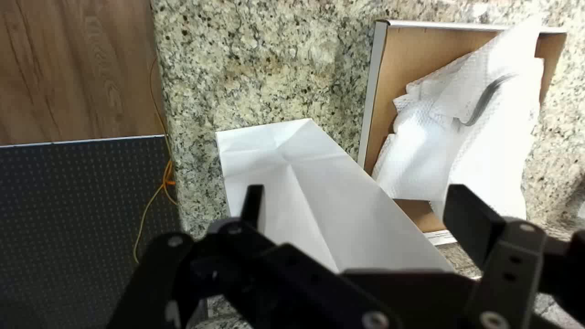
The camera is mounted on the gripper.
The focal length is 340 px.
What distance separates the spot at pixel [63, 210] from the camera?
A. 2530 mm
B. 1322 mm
B
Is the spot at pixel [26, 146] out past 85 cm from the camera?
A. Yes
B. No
A
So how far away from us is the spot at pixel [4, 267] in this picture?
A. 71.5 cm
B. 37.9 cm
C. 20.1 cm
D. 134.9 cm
D
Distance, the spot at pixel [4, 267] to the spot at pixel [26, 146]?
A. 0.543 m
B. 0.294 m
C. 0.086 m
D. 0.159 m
A
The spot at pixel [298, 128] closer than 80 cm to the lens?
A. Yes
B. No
A
